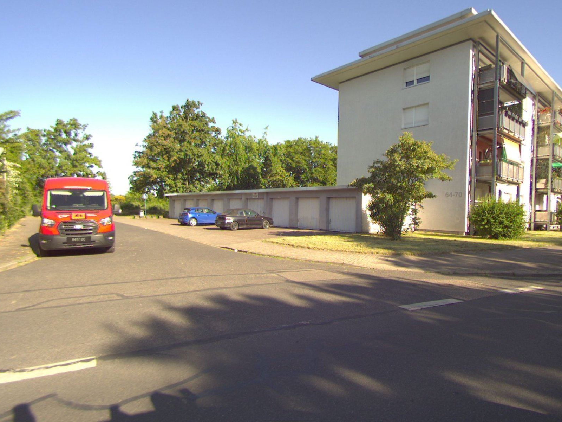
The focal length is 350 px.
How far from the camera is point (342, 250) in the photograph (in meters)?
12.1

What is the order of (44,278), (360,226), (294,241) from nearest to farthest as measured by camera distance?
(44,278), (294,241), (360,226)

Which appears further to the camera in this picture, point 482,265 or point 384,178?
point 384,178

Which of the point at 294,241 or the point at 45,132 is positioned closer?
the point at 294,241

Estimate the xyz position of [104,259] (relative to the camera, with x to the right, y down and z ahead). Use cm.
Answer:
(-471, 125, 937)

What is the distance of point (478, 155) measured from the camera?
2451 centimetres

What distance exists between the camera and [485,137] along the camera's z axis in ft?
74.4

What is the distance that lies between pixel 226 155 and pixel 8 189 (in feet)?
83.4

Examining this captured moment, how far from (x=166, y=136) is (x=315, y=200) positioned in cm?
2418

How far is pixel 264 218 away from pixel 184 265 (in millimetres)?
15578

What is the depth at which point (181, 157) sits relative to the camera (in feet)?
162

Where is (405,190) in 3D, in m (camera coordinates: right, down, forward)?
(5.31, -0.85, 14.57)

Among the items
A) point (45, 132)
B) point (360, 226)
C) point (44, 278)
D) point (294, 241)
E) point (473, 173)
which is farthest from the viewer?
point (45, 132)

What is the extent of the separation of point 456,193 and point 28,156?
40.1 metres

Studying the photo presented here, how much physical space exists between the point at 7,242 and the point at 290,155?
49.3 m

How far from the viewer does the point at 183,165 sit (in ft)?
142

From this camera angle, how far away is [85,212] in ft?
34.3

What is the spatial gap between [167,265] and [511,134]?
23319mm

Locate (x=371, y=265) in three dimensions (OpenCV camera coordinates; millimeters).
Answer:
(2550, 1478, 9681)

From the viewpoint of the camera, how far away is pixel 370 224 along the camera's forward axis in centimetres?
2063

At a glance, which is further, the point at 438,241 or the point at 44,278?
the point at 438,241

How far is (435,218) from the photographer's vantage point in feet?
74.3

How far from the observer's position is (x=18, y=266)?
8.21m
